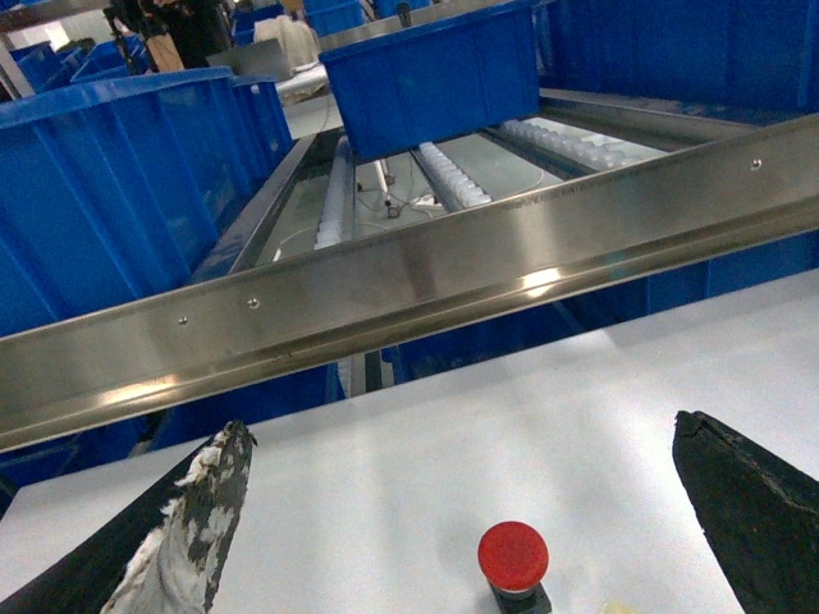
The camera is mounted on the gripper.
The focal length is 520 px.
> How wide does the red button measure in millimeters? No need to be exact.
36 mm
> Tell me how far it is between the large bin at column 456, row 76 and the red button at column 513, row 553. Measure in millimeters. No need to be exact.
738 mm
